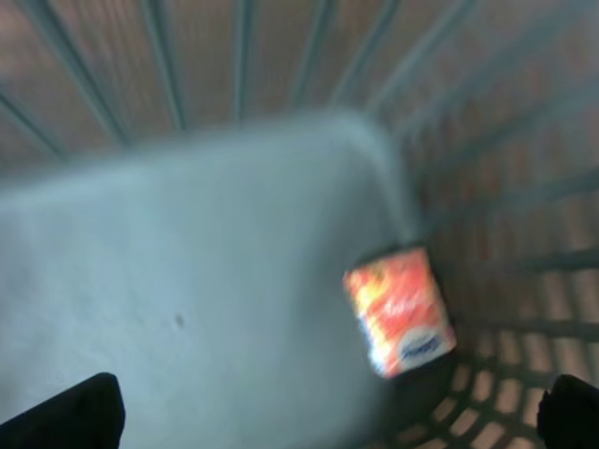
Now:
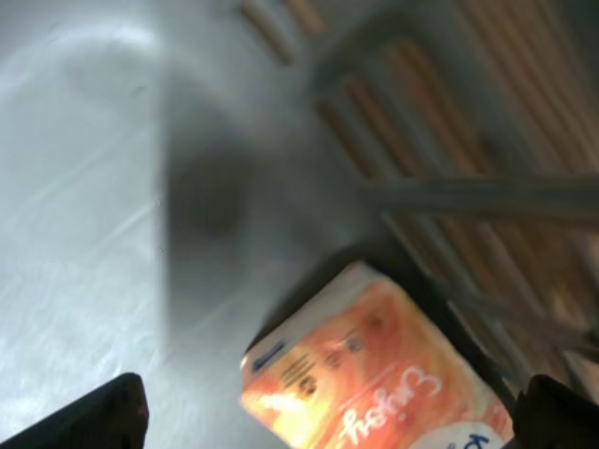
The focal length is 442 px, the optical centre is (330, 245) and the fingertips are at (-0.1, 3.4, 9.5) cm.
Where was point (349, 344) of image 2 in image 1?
[402, 268]
